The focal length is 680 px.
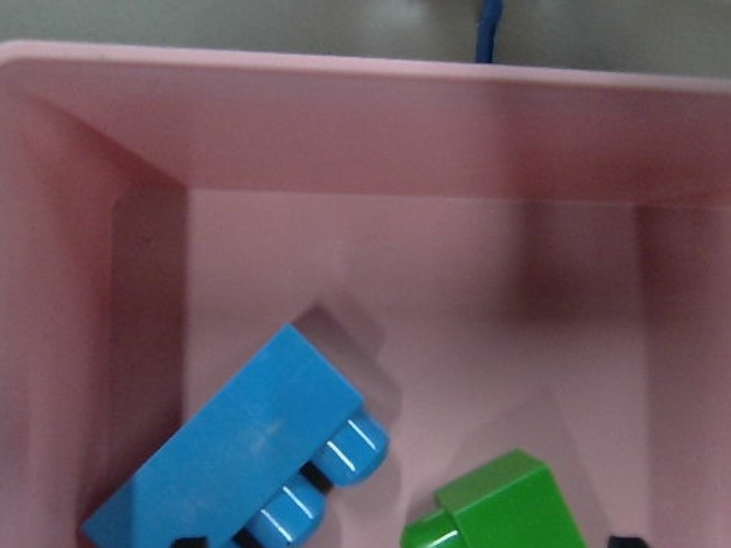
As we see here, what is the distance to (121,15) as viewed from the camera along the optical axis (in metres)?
0.27

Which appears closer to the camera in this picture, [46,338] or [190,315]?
[46,338]

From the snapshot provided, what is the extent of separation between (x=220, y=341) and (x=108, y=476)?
0.06 m

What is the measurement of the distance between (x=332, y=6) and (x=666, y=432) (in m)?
0.22

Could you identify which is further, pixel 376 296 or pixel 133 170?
pixel 376 296

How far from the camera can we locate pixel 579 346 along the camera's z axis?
27.3cm

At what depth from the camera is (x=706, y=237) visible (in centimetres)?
28.4

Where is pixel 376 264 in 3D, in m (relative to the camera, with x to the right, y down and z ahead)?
(0.004, -0.004, 0.266)

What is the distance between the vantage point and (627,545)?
13.7 cm

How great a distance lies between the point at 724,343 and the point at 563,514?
107 millimetres

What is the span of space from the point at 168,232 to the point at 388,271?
8.5cm

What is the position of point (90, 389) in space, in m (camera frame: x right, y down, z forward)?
(-0.094, 0.039, 0.230)

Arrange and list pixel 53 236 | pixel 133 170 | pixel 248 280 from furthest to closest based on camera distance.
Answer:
1. pixel 248 280
2. pixel 133 170
3. pixel 53 236

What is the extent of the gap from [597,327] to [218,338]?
150 millimetres

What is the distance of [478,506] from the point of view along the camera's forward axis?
231mm

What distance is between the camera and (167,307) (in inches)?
10.05

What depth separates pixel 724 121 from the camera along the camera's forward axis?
197 millimetres

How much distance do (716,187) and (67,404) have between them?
24.4 centimetres

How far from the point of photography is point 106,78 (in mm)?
167

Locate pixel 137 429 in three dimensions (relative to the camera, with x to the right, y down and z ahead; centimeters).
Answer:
(-8.4, 5.8, 25.1)

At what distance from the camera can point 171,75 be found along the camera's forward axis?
165mm

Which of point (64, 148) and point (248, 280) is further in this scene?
point (248, 280)

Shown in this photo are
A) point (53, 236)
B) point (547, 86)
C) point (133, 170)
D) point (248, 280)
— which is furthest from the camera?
point (248, 280)
